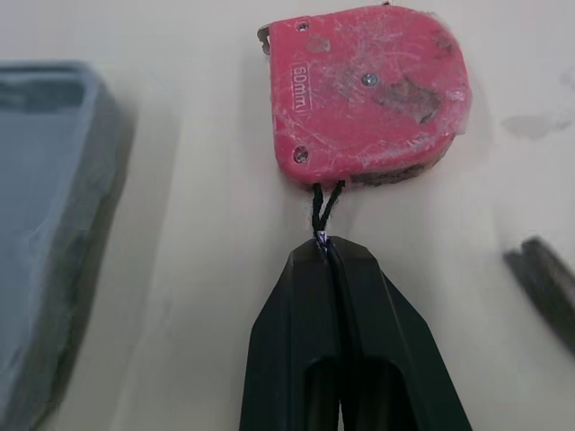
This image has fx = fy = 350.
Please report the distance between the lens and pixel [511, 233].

11 centimeters

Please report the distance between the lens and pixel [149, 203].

13 centimeters

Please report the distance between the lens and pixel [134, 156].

13 centimeters

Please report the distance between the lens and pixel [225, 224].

12 centimeters

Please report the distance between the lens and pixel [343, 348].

6 centimeters

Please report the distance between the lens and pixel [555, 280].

9 centimeters

